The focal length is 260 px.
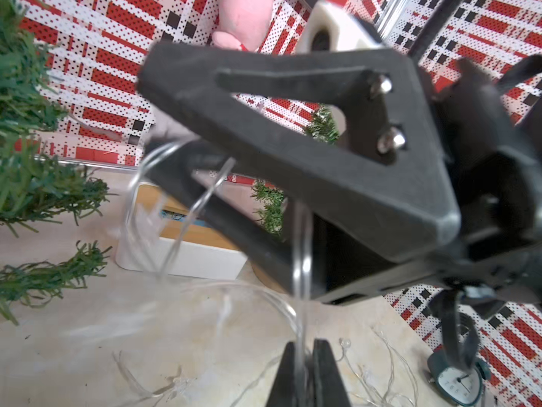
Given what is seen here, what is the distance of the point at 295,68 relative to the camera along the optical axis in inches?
2.86

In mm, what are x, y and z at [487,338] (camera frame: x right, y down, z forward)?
(517, 302, 543)

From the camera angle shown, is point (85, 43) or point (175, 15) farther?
point (175, 15)

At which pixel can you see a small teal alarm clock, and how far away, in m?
[454, 383], 0.440 m

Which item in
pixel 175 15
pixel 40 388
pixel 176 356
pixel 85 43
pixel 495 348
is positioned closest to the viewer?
pixel 40 388

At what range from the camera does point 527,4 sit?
51.0cm

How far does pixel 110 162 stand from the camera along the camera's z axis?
58.5cm

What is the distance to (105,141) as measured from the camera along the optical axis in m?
0.563

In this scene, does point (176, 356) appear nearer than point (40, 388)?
No

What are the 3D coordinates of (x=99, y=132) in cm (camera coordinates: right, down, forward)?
(-32.3, -12.8, 54.7)

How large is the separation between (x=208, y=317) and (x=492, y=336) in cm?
64.7

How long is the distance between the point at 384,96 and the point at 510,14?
0.789 metres

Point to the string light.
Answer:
(299,316)

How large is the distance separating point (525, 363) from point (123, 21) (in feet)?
3.301

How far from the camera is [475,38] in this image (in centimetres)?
57.7

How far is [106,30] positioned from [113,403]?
0.487 metres

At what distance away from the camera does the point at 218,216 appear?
0.092 meters

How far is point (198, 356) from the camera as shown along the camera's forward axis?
324mm

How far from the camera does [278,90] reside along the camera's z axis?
74mm
